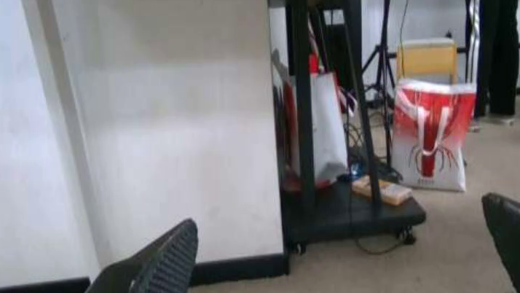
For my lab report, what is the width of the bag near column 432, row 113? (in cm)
~25.5 centimetres

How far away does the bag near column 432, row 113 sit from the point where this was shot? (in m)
~1.331 metres

